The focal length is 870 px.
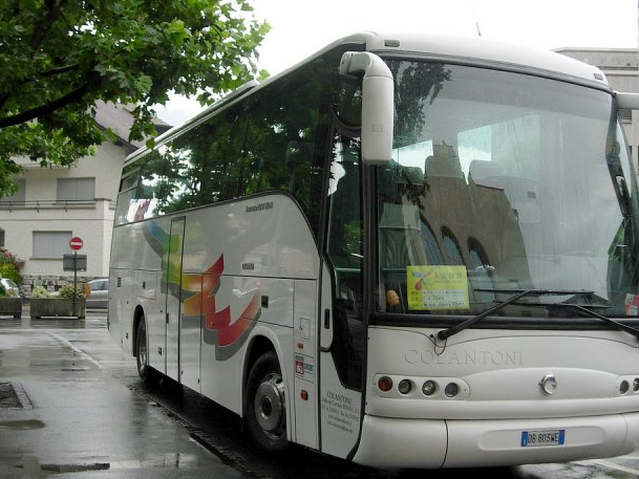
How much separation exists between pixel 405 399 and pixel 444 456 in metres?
0.44

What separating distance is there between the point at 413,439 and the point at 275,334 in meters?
2.10

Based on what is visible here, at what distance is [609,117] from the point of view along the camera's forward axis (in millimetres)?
6668

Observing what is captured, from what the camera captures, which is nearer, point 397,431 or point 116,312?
point 397,431

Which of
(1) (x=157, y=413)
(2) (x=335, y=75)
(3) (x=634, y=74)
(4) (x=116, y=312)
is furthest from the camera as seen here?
(3) (x=634, y=74)

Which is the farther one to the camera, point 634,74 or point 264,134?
point 634,74

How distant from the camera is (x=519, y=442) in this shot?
18.8 feet

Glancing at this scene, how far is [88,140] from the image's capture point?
1480cm

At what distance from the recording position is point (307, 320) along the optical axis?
6704 millimetres

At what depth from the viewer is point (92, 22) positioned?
1267 centimetres

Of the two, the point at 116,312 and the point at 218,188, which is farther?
the point at 116,312

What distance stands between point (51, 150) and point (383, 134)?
20.0 metres

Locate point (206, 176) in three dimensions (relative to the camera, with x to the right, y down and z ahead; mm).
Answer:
(-1295, -719, 10005)

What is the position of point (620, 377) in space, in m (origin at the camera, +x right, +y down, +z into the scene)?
(2.15, 0.99, 6.17)

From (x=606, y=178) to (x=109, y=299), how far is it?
11051 millimetres

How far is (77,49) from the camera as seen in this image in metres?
12.2

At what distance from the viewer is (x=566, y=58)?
22.4 ft

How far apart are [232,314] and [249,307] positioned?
1.86ft

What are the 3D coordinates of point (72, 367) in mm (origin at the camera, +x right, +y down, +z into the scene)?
(-4480, 2327, 15822)

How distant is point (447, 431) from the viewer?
18.4 ft

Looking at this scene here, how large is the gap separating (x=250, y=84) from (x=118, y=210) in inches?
273

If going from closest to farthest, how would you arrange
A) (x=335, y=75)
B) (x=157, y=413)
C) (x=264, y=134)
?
(x=335, y=75), (x=264, y=134), (x=157, y=413)

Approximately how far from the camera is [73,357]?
1770 centimetres
